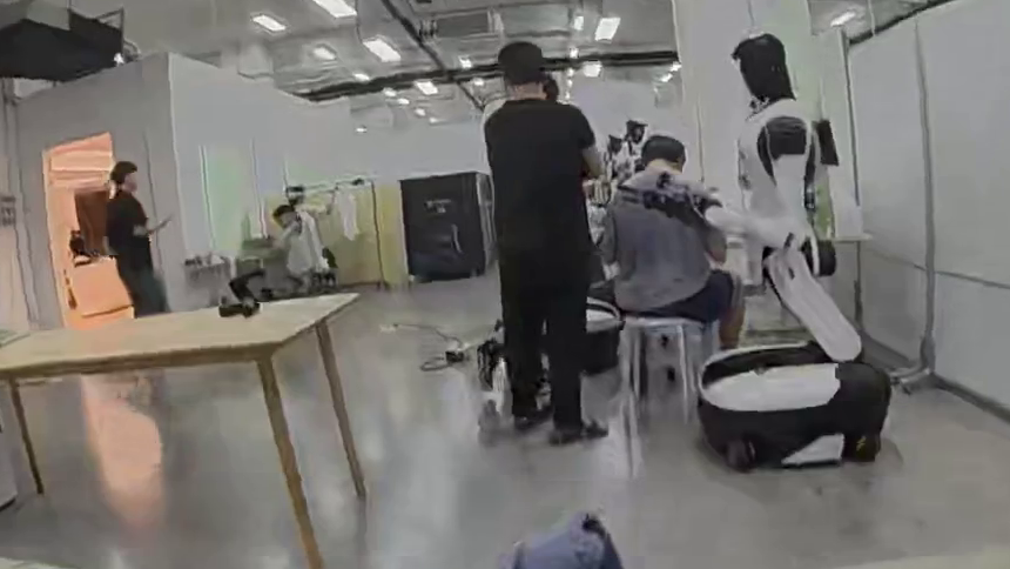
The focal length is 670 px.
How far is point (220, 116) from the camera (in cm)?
686.7
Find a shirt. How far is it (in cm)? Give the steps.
Pixel: (536, 145)
Opposite edges: (539, 99), (539, 266)
Span in pixels = 266 - 99 = 167 px
Real span: about 69.6 cm
Depth = focal length * real span / span in pixels = 670 * 69.6 / 167 = 279.2 cm
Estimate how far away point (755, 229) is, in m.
2.110
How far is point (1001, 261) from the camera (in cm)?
231.6
